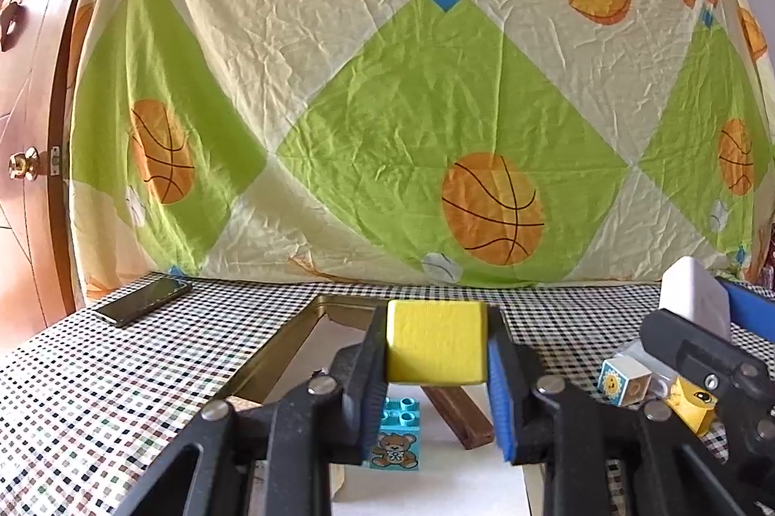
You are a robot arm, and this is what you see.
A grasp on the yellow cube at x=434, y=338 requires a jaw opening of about 2.8 centimeters.
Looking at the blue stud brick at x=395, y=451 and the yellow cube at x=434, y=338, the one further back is the blue stud brick.
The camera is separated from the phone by 39.3 centimeters.
